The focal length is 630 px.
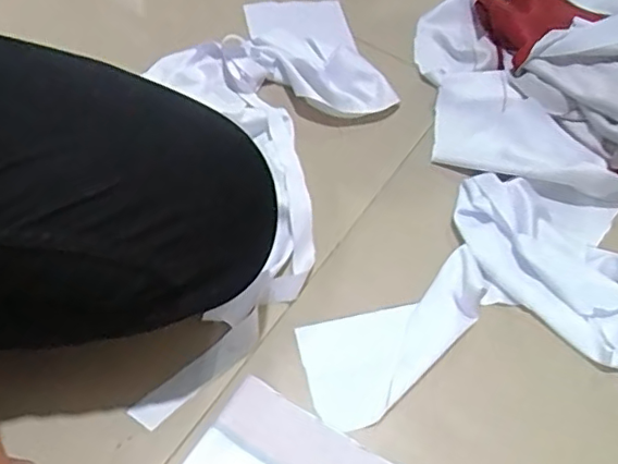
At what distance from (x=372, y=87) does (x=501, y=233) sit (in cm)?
19.8

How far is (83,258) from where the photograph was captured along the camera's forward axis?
0.33 metres

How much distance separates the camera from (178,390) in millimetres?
435

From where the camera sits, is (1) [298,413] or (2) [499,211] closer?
(1) [298,413]

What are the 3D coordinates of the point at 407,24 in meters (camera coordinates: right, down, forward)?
(0.121, -0.254, 0.766)

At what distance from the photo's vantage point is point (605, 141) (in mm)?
576

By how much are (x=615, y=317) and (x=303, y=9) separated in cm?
43.1

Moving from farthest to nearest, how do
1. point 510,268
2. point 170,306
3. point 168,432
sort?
point 510,268
point 168,432
point 170,306

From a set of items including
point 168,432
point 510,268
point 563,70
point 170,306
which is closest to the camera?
point 170,306

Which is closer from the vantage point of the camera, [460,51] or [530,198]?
[530,198]

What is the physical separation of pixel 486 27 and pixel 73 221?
50.7 centimetres

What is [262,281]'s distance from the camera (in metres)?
0.47

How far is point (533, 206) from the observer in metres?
0.53

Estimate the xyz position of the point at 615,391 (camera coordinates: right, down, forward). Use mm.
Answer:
(223, 116, 450)

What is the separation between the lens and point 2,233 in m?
0.32

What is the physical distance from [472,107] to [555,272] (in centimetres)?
19.0

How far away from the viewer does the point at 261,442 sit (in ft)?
1.37

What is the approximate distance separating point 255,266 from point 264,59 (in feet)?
0.97

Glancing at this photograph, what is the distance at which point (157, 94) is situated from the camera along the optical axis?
0.39 m

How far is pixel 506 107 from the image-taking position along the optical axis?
0.58 meters

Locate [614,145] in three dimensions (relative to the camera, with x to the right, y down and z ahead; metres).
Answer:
(0.279, -0.079, 0.564)

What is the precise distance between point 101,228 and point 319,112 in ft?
1.00
